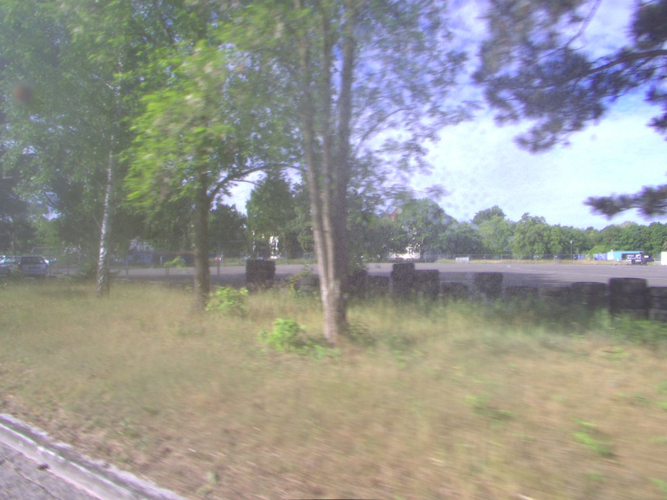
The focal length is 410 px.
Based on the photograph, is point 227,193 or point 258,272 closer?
point 227,193

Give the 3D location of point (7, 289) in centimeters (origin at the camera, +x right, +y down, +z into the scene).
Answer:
(-1061, 124, 1327)

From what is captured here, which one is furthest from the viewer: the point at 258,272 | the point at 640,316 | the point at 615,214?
the point at 258,272

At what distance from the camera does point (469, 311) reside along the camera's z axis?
27.4 feet

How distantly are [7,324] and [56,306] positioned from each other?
5.81ft

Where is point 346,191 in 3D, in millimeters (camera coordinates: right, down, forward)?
(178, -767, 5617)

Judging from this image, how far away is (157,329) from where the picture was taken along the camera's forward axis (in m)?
6.52

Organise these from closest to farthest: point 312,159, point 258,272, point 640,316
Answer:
point 312,159 → point 640,316 → point 258,272

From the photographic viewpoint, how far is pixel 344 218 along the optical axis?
5577 millimetres

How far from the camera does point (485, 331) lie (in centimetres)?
629

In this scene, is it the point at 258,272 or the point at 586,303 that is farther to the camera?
the point at 258,272

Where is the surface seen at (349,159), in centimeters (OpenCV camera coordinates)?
(22, -121, 571)

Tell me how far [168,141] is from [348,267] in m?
2.91

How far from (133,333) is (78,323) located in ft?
5.77

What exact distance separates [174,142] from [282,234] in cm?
573

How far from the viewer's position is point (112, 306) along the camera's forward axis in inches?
324

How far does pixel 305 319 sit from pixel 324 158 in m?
2.98

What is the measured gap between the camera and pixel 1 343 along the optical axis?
591cm

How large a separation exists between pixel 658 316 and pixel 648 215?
6.87ft

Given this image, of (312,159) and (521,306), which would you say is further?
(521,306)

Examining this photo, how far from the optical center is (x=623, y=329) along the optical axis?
6.52 meters

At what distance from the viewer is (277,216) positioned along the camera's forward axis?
8.68 m

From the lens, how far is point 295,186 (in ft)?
31.0
